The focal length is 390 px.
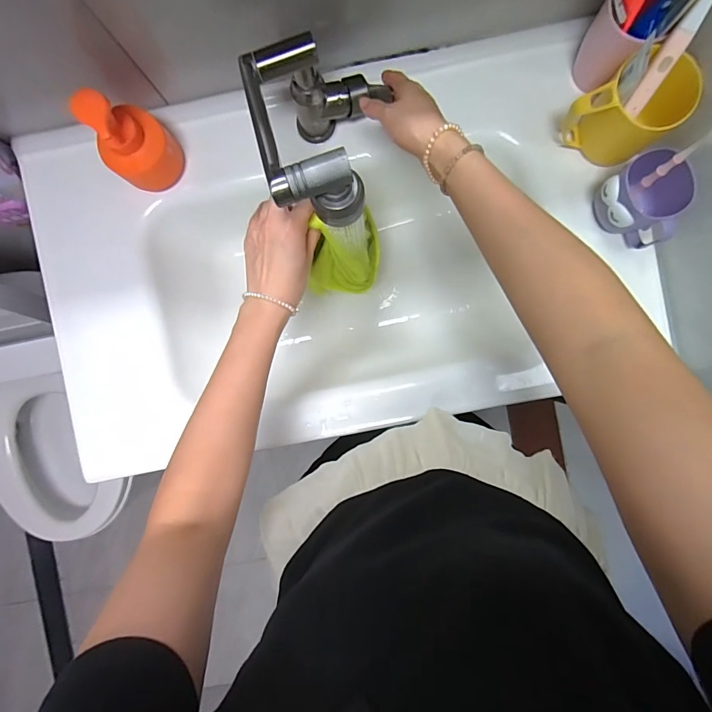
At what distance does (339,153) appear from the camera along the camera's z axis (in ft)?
1.001

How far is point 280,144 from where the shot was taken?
1.751 feet

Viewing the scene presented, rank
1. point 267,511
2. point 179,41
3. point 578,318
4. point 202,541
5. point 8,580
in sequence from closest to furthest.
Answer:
point 578,318 → point 202,541 → point 267,511 → point 179,41 → point 8,580

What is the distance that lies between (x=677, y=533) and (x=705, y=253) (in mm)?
500

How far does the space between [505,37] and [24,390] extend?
4.137 feet

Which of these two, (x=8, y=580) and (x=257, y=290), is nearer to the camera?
(x=257, y=290)

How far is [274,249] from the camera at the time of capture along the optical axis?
1.260 ft

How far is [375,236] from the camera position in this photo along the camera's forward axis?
0.542m

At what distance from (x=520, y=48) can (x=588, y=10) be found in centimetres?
8.4

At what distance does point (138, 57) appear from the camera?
0.500 m

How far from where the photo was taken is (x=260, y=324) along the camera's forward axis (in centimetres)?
37.6

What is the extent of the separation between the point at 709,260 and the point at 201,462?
640 mm

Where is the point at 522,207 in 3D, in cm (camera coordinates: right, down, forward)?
(12.4, -11.0, 29.1)

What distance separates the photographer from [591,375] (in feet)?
0.794

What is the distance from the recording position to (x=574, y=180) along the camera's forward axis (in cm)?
52.1

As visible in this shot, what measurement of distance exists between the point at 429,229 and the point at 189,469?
1.721ft

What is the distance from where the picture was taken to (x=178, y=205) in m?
0.555

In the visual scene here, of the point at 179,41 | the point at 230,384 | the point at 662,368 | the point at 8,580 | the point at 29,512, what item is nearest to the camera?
the point at 662,368

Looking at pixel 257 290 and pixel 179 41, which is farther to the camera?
pixel 179 41

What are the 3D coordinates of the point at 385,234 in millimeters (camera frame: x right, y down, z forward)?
(52, -210, 681)

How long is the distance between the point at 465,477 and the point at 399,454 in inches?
2.95

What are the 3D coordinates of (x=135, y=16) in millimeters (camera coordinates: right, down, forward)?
(-261, -404, 478)

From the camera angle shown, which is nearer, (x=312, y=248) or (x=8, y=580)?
(x=312, y=248)
